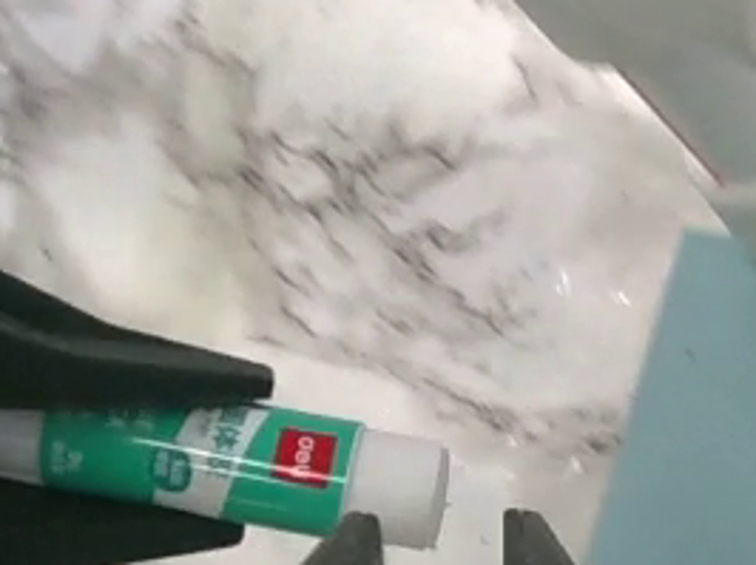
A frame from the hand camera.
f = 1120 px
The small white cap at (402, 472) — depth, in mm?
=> 172
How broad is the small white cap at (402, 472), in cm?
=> 1.4
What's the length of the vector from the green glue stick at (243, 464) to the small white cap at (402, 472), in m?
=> 0.024
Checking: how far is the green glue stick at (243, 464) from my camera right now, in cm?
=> 17.0
